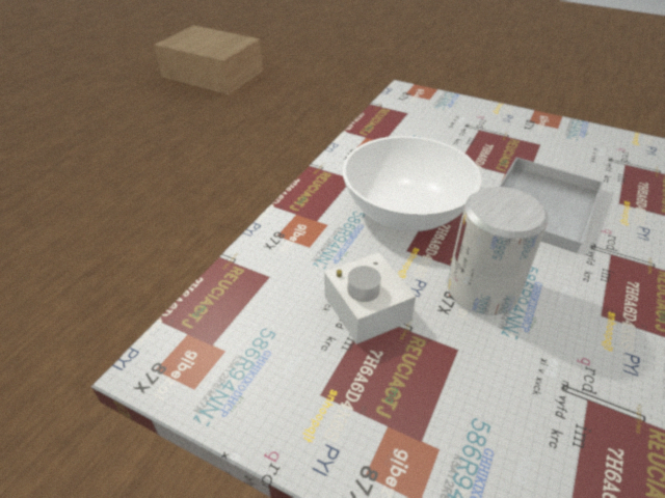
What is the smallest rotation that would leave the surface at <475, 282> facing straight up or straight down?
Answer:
about 90°
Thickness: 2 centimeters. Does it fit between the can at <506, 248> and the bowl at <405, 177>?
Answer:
yes
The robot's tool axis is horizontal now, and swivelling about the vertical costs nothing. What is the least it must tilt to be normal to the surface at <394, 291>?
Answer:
about 90°
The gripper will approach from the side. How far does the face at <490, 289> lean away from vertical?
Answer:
about 0°
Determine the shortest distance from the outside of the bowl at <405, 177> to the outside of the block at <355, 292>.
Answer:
about 5 centimeters
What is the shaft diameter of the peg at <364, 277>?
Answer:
about 3 centimeters
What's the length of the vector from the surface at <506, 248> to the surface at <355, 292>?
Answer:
about 14 centimeters
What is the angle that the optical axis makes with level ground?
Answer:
about 42°
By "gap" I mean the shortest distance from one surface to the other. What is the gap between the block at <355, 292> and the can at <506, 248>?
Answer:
about 5 centimeters
